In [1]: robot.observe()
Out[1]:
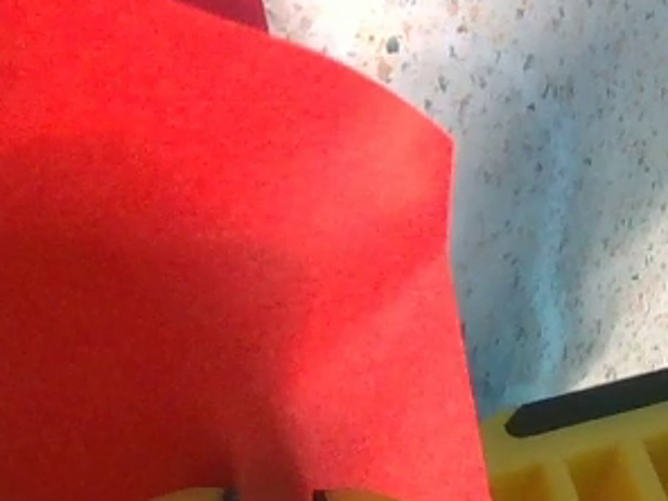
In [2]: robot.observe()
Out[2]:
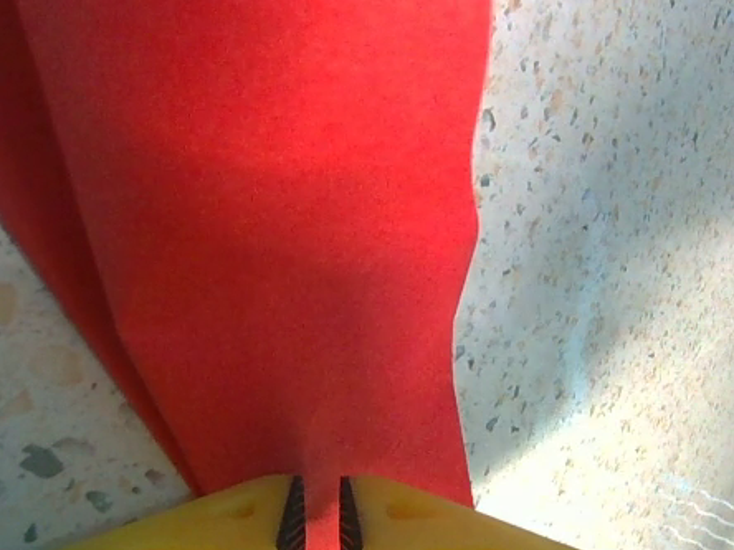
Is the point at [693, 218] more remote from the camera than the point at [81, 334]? Yep
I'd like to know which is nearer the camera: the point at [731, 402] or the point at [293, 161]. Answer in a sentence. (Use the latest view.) Looking at the point at [731, 402] and the point at [293, 161], what sits nearer the lens is the point at [293, 161].
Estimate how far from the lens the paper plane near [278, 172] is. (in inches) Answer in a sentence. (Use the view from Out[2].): The distance between the lens and the paper plane near [278, 172] is 3.0 inches.
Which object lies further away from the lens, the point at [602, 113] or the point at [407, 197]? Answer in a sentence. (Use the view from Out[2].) Comparing the point at [602, 113] with the point at [407, 197], the object at greater depth is the point at [602, 113].
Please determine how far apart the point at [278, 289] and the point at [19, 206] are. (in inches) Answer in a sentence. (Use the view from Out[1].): Between the point at [278, 289] and the point at [19, 206], the distance is 1.1 inches.
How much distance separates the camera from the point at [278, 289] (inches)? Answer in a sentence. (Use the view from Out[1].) Relative to the camera, the point at [278, 289] sits at a depth of 3.4 inches.
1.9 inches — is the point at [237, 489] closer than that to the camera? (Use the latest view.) Nope
